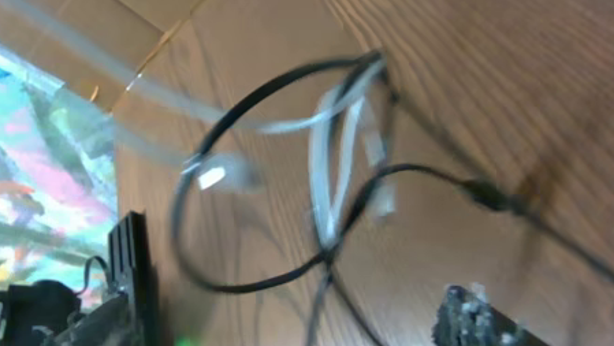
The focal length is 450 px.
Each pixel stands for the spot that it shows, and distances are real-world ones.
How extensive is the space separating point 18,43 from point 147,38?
22.9 cm

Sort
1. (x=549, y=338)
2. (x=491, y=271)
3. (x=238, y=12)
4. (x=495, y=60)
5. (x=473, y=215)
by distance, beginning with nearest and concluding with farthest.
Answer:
(x=549, y=338) < (x=491, y=271) < (x=473, y=215) < (x=495, y=60) < (x=238, y=12)

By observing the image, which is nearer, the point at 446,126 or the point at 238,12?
the point at 446,126

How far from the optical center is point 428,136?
0.39 meters

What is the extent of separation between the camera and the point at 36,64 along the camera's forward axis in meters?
0.81

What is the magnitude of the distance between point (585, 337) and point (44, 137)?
3.244 feet

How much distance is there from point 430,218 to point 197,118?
410mm

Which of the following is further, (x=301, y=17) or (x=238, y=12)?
(x=238, y=12)

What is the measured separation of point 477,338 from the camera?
75 mm

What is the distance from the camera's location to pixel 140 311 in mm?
511

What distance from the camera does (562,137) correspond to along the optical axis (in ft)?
1.05

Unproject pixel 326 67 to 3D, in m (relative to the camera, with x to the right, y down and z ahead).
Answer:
(0.021, -0.120, 0.509)

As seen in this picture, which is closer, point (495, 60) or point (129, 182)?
point (495, 60)

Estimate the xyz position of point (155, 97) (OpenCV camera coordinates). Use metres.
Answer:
(-0.274, -0.135, 0.781)

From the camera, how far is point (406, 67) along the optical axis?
1.426ft

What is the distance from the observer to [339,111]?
46.9 cm

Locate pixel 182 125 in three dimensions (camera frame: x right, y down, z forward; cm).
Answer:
(-19.4, -7.4, 67.6)

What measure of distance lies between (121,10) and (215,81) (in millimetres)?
289

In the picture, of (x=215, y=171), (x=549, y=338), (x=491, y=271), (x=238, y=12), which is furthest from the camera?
(x=238, y=12)

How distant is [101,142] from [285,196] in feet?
2.21

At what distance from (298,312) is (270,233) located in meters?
0.09

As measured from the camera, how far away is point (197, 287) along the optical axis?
501mm

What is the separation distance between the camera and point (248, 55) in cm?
63.1
